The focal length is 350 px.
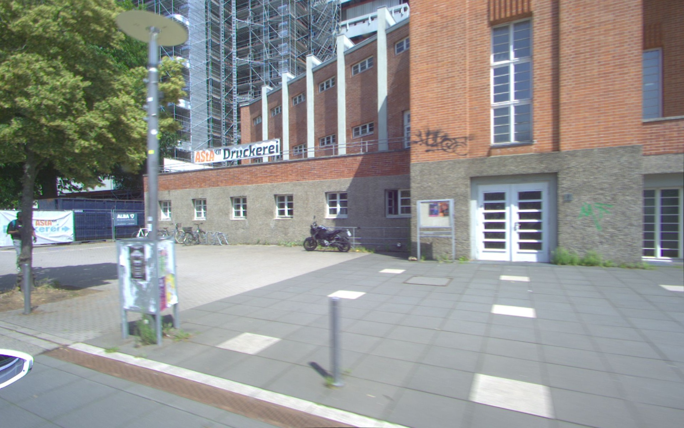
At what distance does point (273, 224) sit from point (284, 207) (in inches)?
144

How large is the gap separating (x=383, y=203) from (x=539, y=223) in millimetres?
6381

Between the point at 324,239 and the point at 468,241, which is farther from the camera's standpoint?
the point at 324,239

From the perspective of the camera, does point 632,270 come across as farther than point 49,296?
Yes

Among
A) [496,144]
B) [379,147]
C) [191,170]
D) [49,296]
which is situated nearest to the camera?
[49,296]

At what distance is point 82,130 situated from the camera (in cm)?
642

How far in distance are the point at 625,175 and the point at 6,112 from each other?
45.4 ft

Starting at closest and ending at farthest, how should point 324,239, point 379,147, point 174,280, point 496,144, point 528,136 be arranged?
point 174,280
point 496,144
point 528,136
point 324,239
point 379,147

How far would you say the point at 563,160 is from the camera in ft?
31.9

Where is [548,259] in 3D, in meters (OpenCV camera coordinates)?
(6.02, 1.10, 10.23)

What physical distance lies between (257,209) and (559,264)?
1364 centimetres

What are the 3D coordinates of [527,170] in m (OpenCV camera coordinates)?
(5.36, -1.39, 10.11)

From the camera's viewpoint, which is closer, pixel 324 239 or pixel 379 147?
pixel 324 239

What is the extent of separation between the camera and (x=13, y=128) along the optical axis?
585 cm

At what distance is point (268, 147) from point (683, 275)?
53.5 ft

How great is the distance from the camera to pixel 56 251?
52.3ft

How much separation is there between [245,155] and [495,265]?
14.0 metres

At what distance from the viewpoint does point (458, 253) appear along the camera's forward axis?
431 inches

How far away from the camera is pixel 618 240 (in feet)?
30.2

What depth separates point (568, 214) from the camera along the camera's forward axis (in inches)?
381

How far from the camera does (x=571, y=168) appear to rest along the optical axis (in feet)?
31.6

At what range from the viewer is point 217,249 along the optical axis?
640 inches

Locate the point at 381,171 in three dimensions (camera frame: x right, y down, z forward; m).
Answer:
(1.68, -2.05, 15.23)
